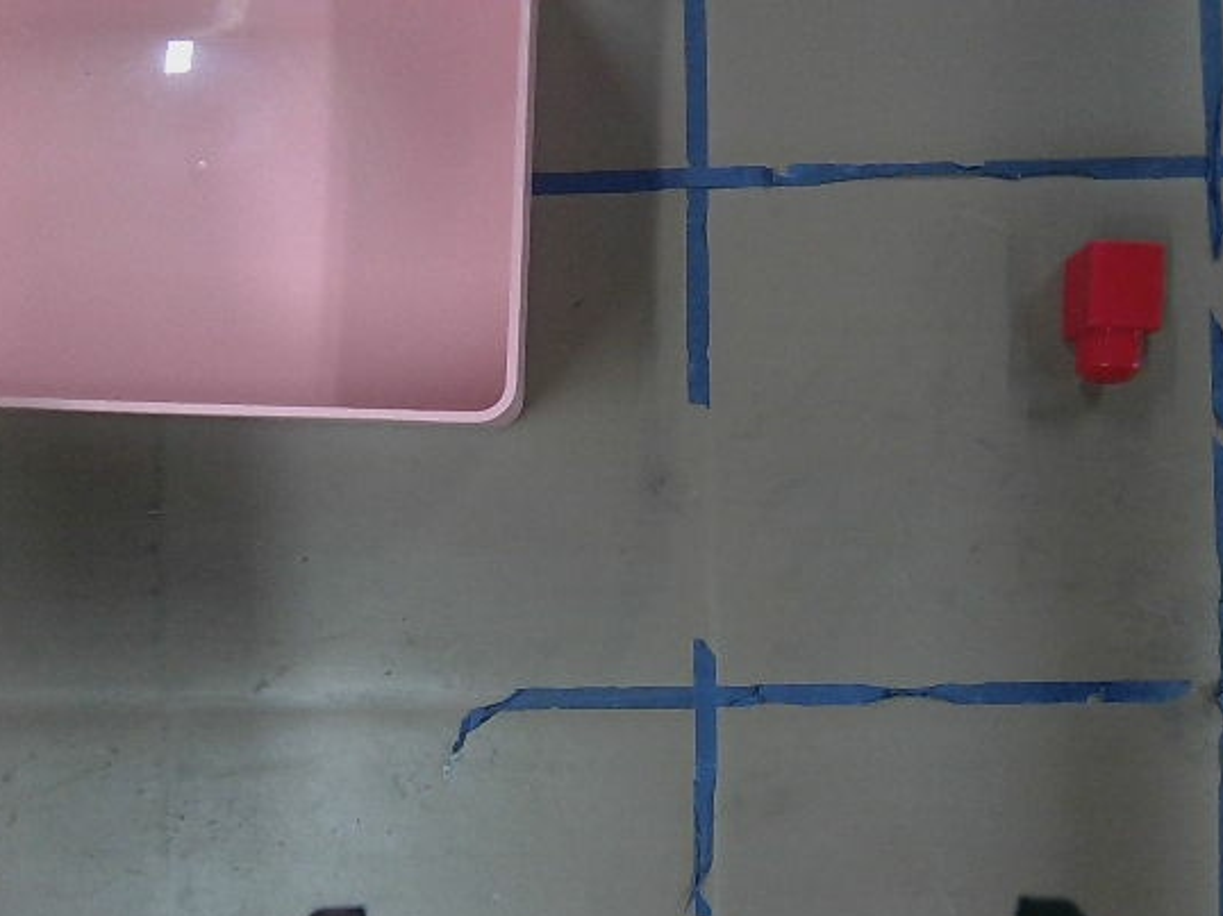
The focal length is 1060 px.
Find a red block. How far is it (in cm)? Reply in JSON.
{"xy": [1115, 307], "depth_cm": 45.0}
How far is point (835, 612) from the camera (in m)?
0.486
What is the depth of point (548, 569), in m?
0.490
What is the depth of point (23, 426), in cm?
49.8
